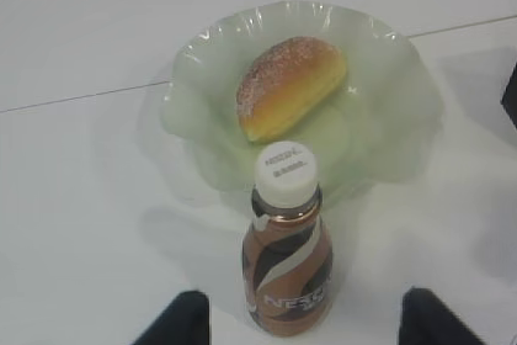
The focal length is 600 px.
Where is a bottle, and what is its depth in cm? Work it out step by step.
Pixel: (286, 254)
Edge pixels: (244, 239), (329, 239)
Span in pixels = 329 − 244 = 85 px
Real span ≈ 4.9 cm
Depth = focal length × real span / span in pixels = 600 × 4.9 / 85 = 34.6 cm
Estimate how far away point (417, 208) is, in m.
0.479
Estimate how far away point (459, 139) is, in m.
0.521
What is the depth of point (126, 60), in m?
0.572
